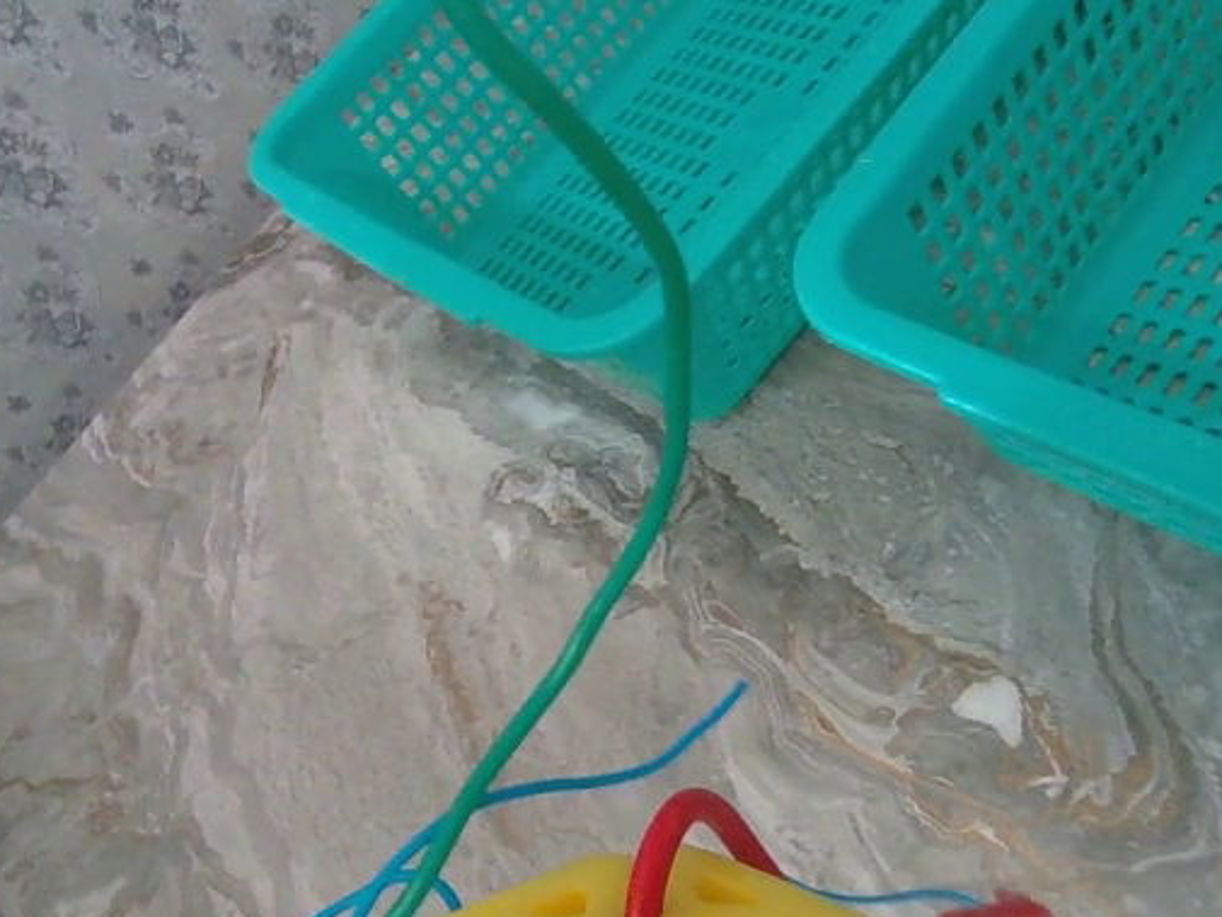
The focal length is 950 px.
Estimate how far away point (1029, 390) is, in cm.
21.0
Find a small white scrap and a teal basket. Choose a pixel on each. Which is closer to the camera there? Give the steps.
Small white scrap: pixel (993, 700), depth ≈ 28.4 cm
Teal basket: pixel (1116, 233), depth ≈ 33.3 cm
Comparison: 28.4 < 33.3
Closer: small white scrap
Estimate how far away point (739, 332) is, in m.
0.329
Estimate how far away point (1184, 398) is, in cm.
29.9
